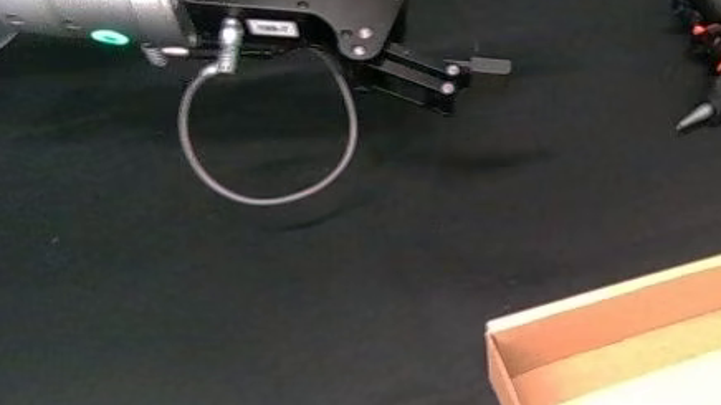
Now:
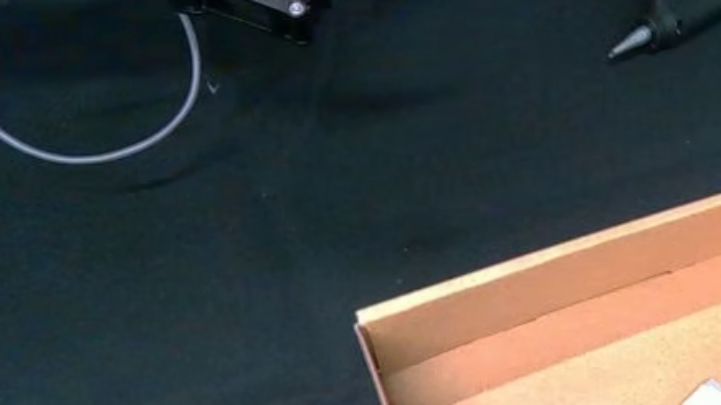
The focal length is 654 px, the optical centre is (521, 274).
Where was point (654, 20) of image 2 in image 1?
[714, 99]
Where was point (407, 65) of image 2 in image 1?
[507, 133]
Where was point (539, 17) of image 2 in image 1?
[615, 95]
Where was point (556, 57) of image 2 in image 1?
[631, 128]
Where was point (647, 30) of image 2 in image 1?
[709, 107]
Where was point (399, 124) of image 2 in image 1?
[502, 181]
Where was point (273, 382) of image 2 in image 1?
[410, 383]
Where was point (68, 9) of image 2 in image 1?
[232, 86]
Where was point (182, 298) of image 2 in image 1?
[334, 314]
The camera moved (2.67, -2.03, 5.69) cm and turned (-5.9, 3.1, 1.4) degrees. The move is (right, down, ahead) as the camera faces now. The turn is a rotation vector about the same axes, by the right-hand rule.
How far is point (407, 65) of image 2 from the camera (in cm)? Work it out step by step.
Match in image 1: (507, 133)
Lens distortion: small
With the camera's turn undone = (507, 133) rotated by (5.9, -3.1, -1.4) degrees = (466, 61)
Disparity in x = 466 − 407 = 59 px
Pixels from centre = 466 − 521 = -55 px
Depth = (focal length × move right − pixels from centre × move ahead) / disparity = (654 × 2.67 − (-55) × 5.69) / 59 = (1746.18 − (-312.95)) / 59 = 2059.13 / 59 = 34.9 cm
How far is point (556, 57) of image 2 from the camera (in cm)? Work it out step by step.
Match in image 1: (631, 128)
Lens distortion: small
With the camera's turn undone = (631, 128) rotated by (5.9, -3.1, -1.4) degrees = (593, 54)
Disparity in x = 593 − 556 = 37 px
Pixels from centre = 593 − 521 = 72 px
Depth = (focal length × move right − pixels from centre × move ahead) / disparity = (654 × 2.67 − 72 × 5.69) / 37 = (1746.18 − 409.68) / 37 = 1336.5 / 37 = 36.1 cm
